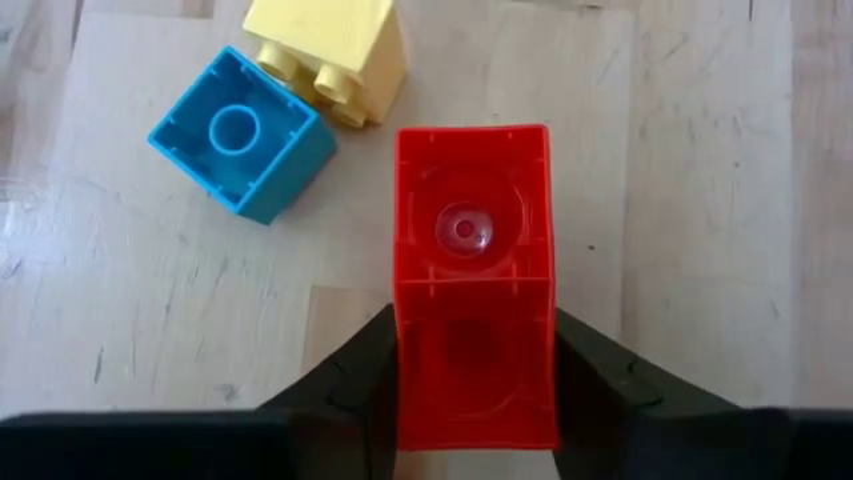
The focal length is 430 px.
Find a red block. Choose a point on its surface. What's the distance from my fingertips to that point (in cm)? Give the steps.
Where the fingertips would meet: at (470, 319), depth: about 11.0 cm
Red block: at (475, 267), depth: about 9.2 cm
Ahead = object depth - fingertip depth = 9.2 - 11.0 = -1.8 cm
Right of the fingertips: about -0.1 cm
Down from the fingertips: about -1.4 cm
Straight-line distance = sqrt(ahead^2 + right^2 + down^2) = sqrt((-1.8)^2 + (-0.1)^2 + (-1.4)^2) = 2.3 cm
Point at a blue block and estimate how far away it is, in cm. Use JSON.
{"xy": [240, 134], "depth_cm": 11.2}
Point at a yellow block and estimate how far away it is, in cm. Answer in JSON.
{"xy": [333, 54], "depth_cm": 9.9}
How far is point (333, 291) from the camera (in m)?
0.123
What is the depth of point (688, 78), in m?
0.127
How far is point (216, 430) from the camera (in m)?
0.035
